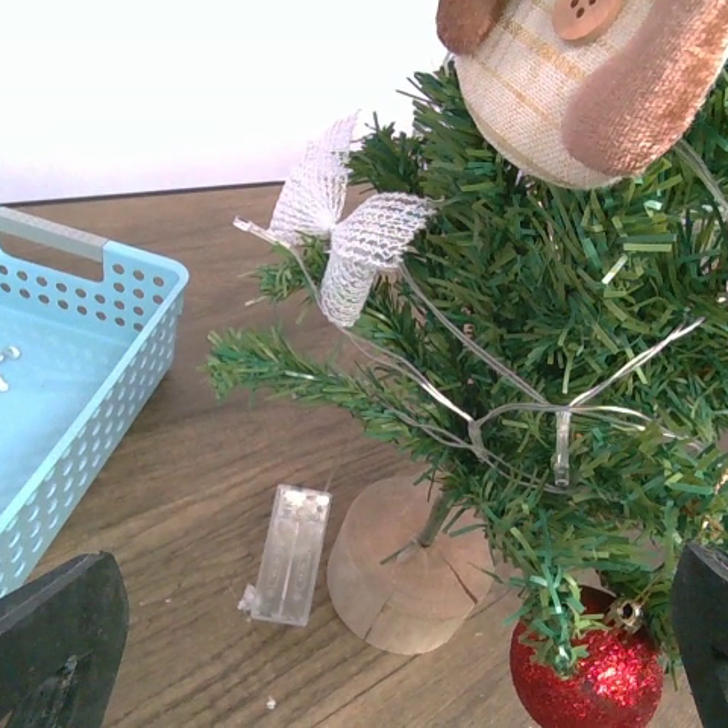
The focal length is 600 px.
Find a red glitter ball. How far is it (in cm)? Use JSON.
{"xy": [613, 690], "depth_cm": 17.4}
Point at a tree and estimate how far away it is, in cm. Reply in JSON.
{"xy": [569, 281], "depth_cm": 16.7}
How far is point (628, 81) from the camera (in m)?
0.106
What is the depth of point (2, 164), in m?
0.552
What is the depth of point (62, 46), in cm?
51.8
